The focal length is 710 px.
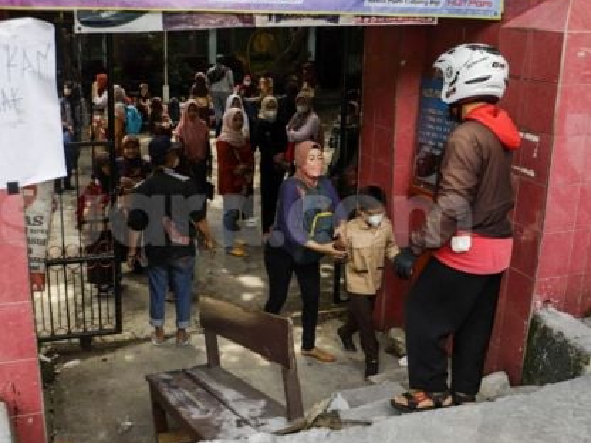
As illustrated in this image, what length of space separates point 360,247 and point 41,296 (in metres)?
3.08

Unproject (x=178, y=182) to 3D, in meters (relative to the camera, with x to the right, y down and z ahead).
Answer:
(-0.95, -0.32, 5.75)

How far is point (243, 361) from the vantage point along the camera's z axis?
19.0 feet

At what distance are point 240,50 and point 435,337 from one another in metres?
17.7

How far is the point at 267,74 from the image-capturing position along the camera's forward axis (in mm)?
20140

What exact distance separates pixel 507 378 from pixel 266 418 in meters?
1.70

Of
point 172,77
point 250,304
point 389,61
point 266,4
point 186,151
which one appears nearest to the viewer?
point 266,4

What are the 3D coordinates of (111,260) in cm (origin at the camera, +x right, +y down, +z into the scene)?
(-156, 33, 594)

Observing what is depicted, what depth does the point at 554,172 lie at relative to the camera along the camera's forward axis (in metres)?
4.36

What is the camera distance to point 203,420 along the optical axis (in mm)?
3873

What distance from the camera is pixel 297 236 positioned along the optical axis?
5446 mm

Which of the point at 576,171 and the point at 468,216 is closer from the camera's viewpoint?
the point at 468,216

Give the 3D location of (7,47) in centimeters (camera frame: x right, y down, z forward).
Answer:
(-130, -79, 313)

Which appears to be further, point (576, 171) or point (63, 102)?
point (63, 102)

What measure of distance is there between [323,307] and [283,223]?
1.65m

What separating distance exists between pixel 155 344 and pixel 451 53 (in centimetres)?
356

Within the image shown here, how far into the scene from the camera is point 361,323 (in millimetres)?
5451

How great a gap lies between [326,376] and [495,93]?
2751 mm

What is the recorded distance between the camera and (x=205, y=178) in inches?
333

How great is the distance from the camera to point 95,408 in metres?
5.06

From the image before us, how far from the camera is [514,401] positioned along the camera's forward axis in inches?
137

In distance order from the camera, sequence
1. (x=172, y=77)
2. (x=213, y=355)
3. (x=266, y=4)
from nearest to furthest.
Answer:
1. (x=266, y=4)
2. (x=213, y=355)
3. (x=172, y=77)

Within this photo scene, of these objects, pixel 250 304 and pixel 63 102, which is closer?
pixel 250 304
